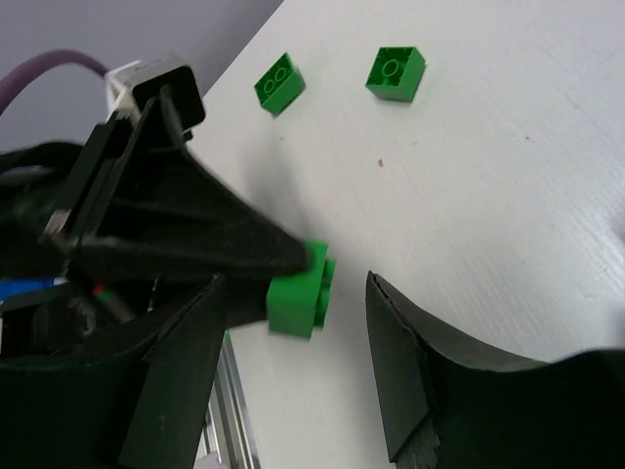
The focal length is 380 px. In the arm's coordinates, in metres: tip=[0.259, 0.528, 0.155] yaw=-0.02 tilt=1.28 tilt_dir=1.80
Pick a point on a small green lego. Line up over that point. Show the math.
Small green lego: pixel (397, 68)
Going straight down, the gripper lands at: (302, 284)
Offset right in the picture ~ 0.004 m
Offset up in the picture ~ 0.172 m
Picture right, in the arm's axes = (cos(yaw), sin(yaw)) = (cos(-0.02), sin(-0.02)) = (1.000, -0.020)
Picture up, in the arm's axes = (-sin(yaw), cos(yaw)) = (0.020, 1.000)
Move = offset right * picture right + offset up * picture up = 0.004 * (1.000, -0.020) + 0.172 * (0.020, 1.000) = (0.007, 0.172) m
Goal = tip + move = (0.259, 0.528) + (0.007, 0.172) = (0.266, 0.700) m
Distance to move = sqrt(0.007**2 + 0.172**2) = 0.172 m
Lined up before the move (within 0.02 m)? 0.172 >= 0.02, so no
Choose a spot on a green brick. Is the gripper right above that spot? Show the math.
Green brick: pixel (280, 85)
Going straight down, the gripper lands at: (302, 284)
Offset right in the picture ~ -0.119 m
Offset up in the picture ~ 0.223 m
Picture right, in the arm's axes = (cos(yaw), sin(yaw)) = (cos(-0.02), sin(-0.02)) = (1.000, -0.020)
Picture up, in the arm's axes = (-sin(yaw), cos(yaw)) = (0.020, 1.000)
Move = offset right * picture right + offset up * picture up = -0.119 * (1.000, -0.020) + 0.223 * (0.020, 1.000) = (-0.115, 0.225) m
Goal = tip + move = (0.259, 0.528) + (-0.115, 0.225) = (0.144, 0.753) m
Distance to move = sqrt((-0.115)**2 + 0.225**2) = 0.253 m
Lined up (within 0.02 m)? 0.253 >= 0.02, so no
